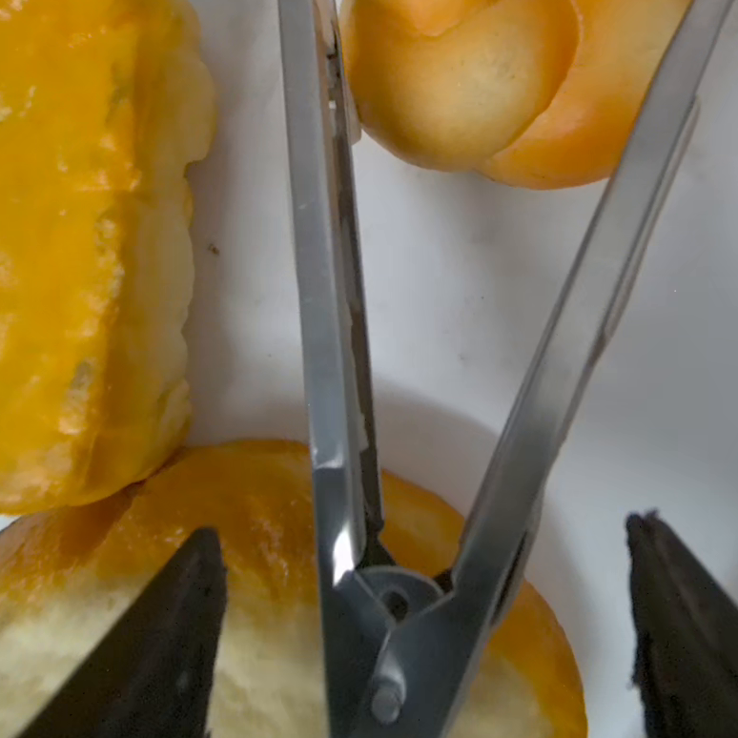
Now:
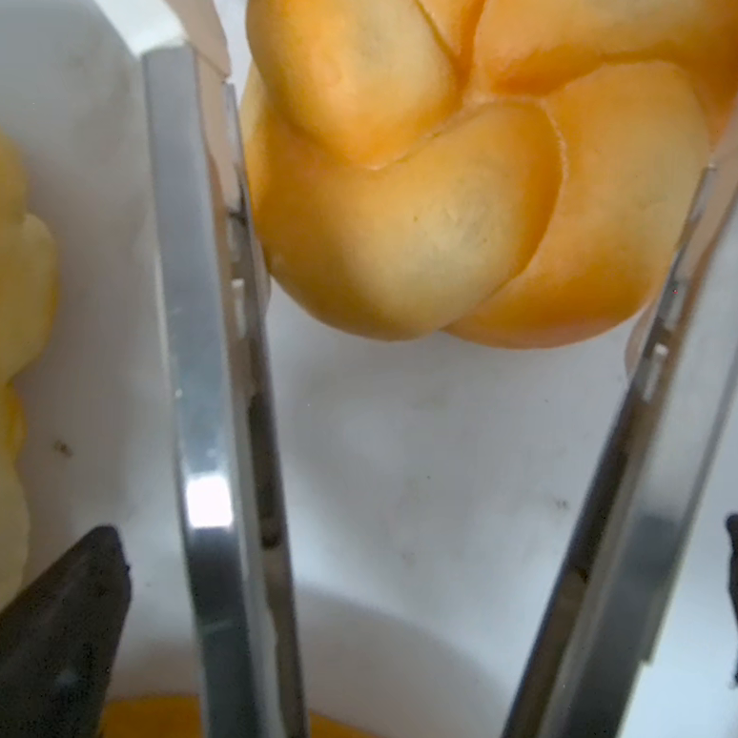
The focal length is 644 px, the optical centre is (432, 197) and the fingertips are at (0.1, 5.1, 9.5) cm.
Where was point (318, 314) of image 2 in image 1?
[393, 149]
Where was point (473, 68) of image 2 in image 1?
out of view
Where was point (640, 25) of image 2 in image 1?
out of view
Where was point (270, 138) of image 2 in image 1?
[359, 20]
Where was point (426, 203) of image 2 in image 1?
[470, 50]
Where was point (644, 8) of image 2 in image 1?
out of view
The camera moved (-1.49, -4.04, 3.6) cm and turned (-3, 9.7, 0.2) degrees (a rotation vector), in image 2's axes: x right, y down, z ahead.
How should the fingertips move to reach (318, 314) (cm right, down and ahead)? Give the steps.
Match in image 1: (393, 149)
Lens distortion: small
With the camera's turn undone = (393, 149) rotated by (3, -9.7, -0.2) degrees = (281, 114)
Disparity in y = 114 - 314 = -200 px
Pixels from centre = 114 - 197 = -83 px
Depth = (focal length × move down - pixels from centre × move ahead) / disparity = (644 × (-4.04) - (-83) × 3.6) / (-200) = (-2601.76 - (-298.8)) / (-200) = -2302.96 / (-200) = 11.5 cm
Right of the camera ≈ -2.0 cm
Down from the camera ≈ 1.9 cm
From the fingertips = (right, down, depth) - fingertips = (-2.0, 1.9, 11.5) - (0.1, 5.1, 9.5) = (-2.1, -3.2, 2.0) cm
Would the fingertips close on that exact spot? no
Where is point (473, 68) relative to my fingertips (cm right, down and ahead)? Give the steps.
Match in image 1: out of view, so can't triangulate
Depth ≈ 11.1 cm
Right of the camera = (x - centre x) × depth / focal length = (473 - 432) × 11.1 / 644 = 0.7 cm
Down from the camera = (y - centre y) × depth / focal length = (68 - 197) × 11.1 / 644 = -2.2 cm
From the fingertips = (right, down, depth) - fingertips = (0.7, -2.2, 11.1) - (0.1, 5.1, 9.5) = (0.6, -7.3, 1.6) cm
Would the fingertips close on that exact spot? no
